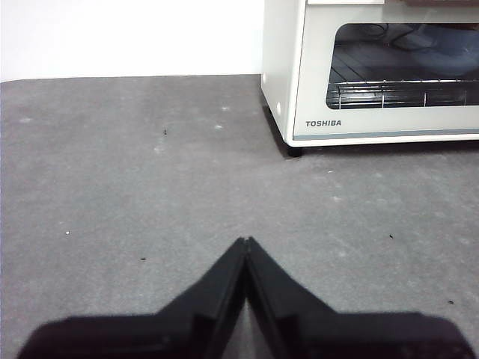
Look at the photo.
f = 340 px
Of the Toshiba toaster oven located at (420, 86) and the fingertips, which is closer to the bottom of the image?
The fingertips.
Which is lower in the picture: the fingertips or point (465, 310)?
Point (465, 310).
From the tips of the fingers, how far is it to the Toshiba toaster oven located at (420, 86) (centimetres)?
Approx. 35.4 centimetres.
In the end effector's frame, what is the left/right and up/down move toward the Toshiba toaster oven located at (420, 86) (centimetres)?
Right 19.6 centimetres, up 3.5 centimetres.
